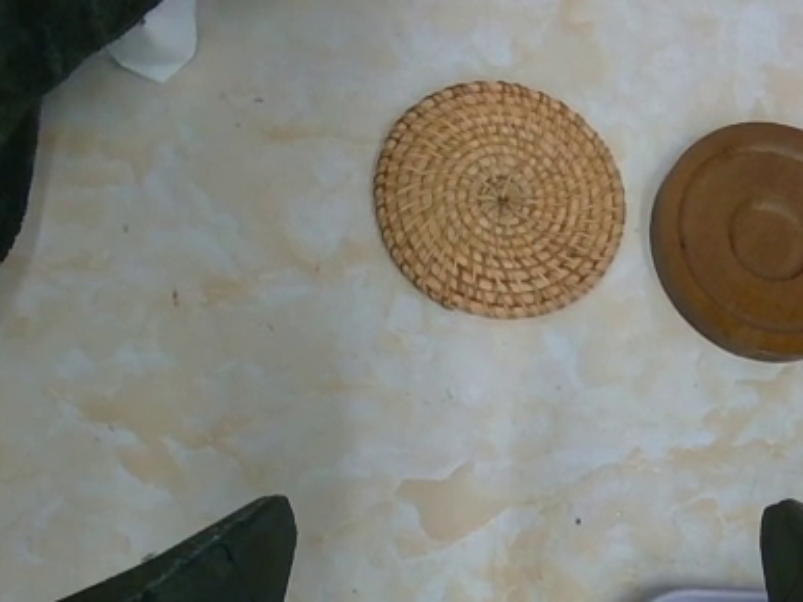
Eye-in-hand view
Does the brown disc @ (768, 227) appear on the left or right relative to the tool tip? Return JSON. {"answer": "right"}
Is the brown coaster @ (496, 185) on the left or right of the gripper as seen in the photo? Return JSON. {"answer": "left"}
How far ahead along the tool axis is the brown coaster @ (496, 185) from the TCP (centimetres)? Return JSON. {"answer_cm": 21.4}
